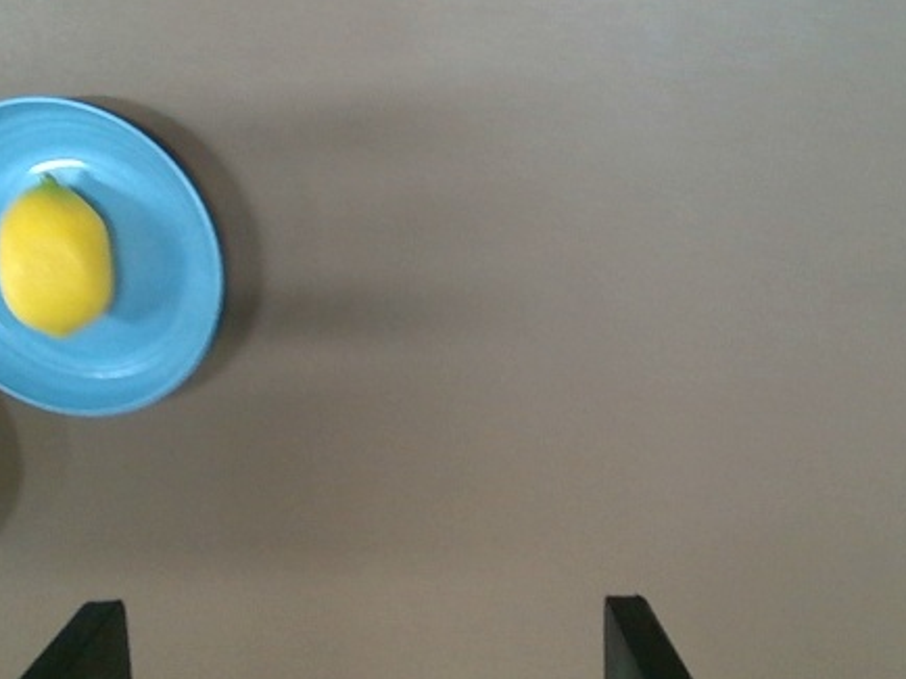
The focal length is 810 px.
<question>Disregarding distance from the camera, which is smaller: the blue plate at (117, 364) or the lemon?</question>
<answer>The lemon.</answer>
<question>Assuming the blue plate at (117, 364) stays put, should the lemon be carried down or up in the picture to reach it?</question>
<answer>Down.</answer>
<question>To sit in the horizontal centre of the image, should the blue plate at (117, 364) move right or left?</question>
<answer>Right.</answer>
